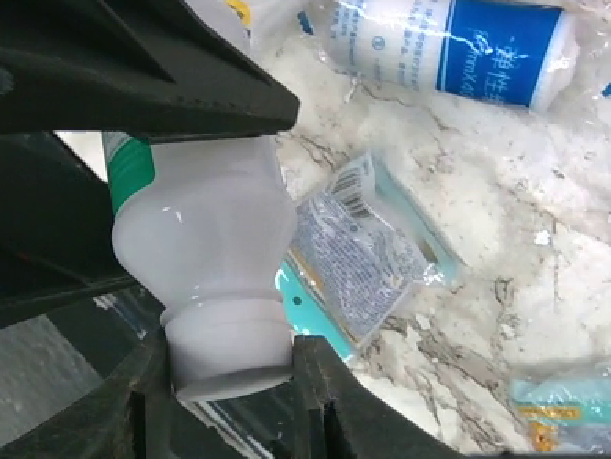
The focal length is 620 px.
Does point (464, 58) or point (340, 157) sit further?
point (340, 157)

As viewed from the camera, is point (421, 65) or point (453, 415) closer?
point (421, 65)

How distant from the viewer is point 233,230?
136mm

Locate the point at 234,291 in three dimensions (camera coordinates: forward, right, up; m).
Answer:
(0.135, -0.016, -0.014)

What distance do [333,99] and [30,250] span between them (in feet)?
0.524

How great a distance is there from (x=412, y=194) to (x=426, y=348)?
7.6 centimetres

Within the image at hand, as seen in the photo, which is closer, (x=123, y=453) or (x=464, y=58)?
(x=123, y=453)

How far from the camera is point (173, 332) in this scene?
0.134 metres

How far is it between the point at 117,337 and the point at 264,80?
294 mm

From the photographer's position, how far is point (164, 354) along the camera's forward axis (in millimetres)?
130

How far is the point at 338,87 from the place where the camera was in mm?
271

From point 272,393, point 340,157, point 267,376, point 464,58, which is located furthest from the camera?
point 272,393

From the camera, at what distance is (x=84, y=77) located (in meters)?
0.103

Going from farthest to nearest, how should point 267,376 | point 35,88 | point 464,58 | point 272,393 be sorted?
1. point 272,393
2. point 464,58
3. point 267,376
4. point 35,88

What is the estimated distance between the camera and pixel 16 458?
0.070 metres

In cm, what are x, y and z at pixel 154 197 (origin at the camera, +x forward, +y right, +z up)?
(13.5, -3.3, 0.7)

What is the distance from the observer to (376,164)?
26.9 cm

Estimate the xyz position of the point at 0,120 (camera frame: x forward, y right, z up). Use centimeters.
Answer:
(9.7, -4.9, 1.8)

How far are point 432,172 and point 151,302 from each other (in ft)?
0.632

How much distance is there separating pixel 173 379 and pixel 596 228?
182 mm

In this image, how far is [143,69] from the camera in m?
0.122

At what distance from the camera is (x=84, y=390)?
1.409 feet

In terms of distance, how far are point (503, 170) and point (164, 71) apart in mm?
168
